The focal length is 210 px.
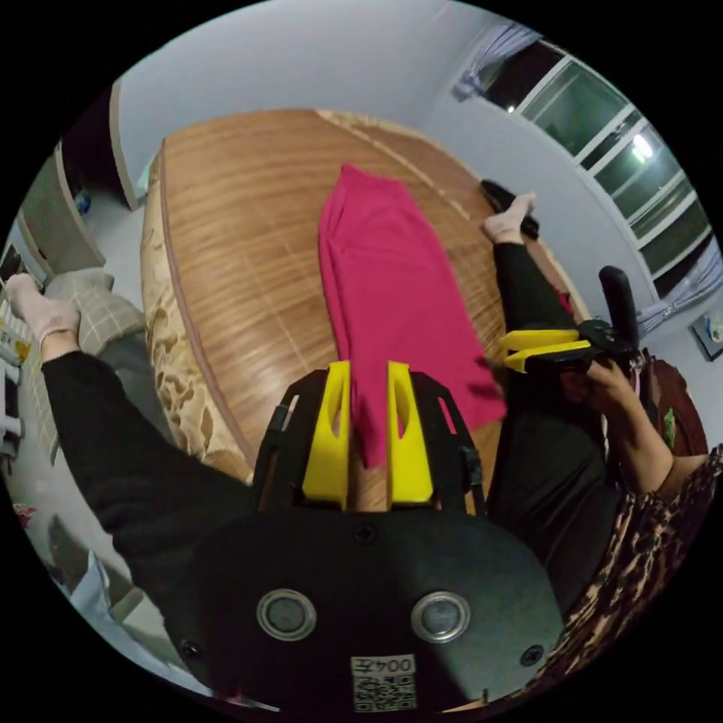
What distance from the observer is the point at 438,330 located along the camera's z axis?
0.36 metres

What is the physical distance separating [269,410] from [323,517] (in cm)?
22.0

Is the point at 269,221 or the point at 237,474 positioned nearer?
the point at 237,474

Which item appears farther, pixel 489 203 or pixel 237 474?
pixel 489 203

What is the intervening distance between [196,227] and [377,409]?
1.531 ft

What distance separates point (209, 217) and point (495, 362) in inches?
26.29

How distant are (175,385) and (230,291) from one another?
0.15m

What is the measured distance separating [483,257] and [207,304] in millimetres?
687

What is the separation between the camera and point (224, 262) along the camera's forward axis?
0.898 feet

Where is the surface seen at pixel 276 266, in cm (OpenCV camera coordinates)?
(-14.1, -16.6, 30.4)

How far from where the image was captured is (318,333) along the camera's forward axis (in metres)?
0.30

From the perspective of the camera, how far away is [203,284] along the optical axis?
0.25m

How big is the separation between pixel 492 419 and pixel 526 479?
132mm

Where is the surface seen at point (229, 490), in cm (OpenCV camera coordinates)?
(-15.8, 14.3, 19.5)

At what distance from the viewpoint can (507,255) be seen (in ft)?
1.63

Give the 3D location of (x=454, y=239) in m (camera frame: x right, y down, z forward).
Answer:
(0.253, -0.362, 0.498)

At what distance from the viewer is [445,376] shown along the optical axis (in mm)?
345

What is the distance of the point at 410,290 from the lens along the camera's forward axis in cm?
36.6

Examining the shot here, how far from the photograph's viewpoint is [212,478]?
0.642ft

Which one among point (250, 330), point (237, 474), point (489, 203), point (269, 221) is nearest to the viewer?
point (237, 474)

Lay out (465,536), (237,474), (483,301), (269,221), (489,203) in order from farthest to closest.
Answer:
(489,203), (483,301), (269,221), (237,474), (465,536)

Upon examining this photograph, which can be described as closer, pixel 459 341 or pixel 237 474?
pixel 237 474

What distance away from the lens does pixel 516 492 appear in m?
0.28
